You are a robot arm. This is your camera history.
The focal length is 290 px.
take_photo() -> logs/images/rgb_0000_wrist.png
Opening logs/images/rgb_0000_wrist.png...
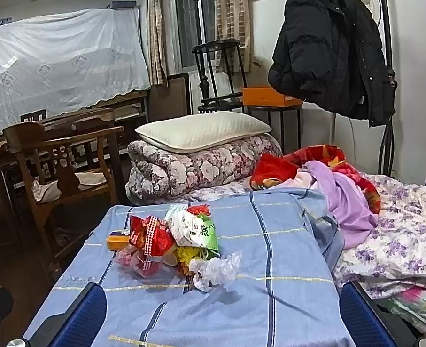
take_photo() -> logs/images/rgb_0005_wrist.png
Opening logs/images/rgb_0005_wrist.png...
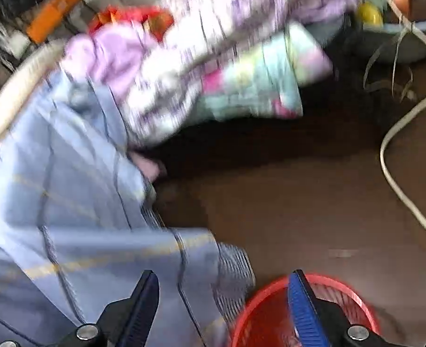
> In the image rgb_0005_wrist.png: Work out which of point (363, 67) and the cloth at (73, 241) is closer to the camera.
cloth at (73, 241)
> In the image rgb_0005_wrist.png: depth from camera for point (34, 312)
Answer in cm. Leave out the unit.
28
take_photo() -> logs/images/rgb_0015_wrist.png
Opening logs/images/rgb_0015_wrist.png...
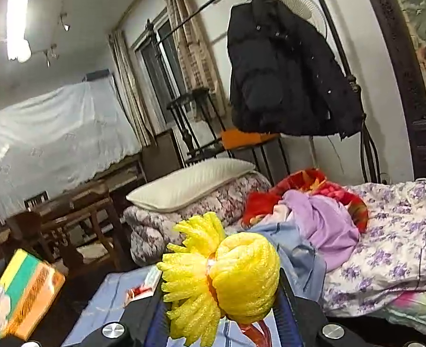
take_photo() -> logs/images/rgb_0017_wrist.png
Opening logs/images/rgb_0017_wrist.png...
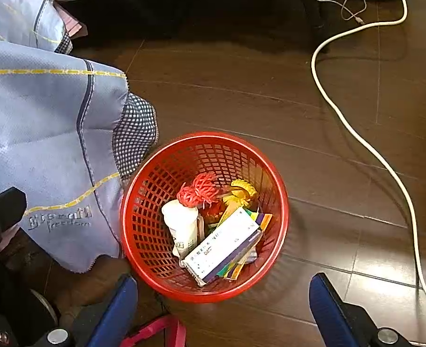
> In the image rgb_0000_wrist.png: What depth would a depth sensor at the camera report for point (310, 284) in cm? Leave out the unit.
40
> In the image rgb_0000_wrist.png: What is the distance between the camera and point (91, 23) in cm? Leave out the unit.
290
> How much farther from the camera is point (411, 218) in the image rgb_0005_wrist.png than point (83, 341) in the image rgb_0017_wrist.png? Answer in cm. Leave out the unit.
40
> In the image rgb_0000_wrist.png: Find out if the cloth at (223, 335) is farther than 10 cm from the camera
yes
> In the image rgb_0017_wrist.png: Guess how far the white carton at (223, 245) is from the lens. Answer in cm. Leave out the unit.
36
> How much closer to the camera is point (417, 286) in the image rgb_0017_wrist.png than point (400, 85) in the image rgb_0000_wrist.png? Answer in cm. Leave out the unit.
94
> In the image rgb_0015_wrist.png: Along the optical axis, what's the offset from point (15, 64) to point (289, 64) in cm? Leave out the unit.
-144
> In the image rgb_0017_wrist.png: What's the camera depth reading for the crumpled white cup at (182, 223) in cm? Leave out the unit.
40
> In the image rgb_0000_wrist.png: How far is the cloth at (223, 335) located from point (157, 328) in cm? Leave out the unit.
9
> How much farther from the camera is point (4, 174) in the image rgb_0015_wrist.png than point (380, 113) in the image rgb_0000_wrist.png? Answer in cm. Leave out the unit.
151
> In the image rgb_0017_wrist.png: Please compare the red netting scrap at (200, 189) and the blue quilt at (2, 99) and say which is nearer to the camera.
blue quilt
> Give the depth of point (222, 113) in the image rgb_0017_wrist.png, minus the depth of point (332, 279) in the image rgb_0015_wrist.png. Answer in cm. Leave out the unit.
-13
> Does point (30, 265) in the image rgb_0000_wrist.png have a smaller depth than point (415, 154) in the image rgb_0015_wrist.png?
no
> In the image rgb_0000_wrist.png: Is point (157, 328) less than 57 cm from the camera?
yes
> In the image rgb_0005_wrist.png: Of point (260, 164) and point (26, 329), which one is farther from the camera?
point (260, 164)
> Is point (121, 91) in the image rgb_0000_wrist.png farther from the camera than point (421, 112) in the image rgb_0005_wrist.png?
yes
